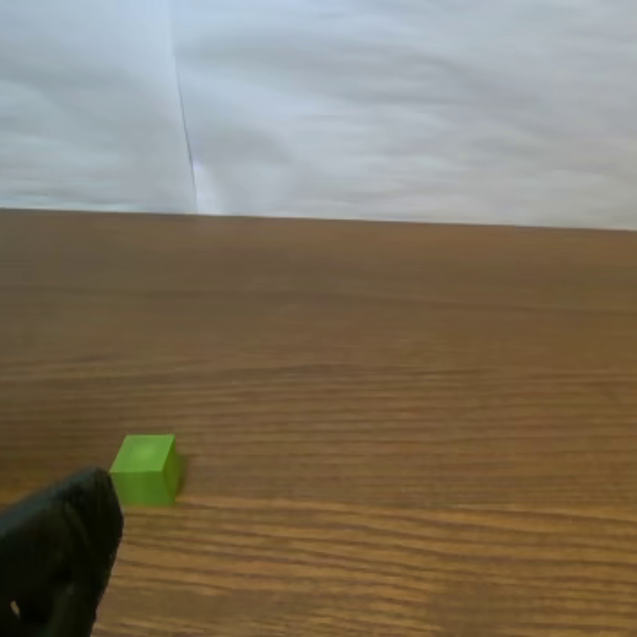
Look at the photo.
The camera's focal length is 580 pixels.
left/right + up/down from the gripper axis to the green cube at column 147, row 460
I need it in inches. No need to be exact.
Move 5 in left and 5 in down.
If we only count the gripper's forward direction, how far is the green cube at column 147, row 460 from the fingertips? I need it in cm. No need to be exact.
Approximately 16 cm.
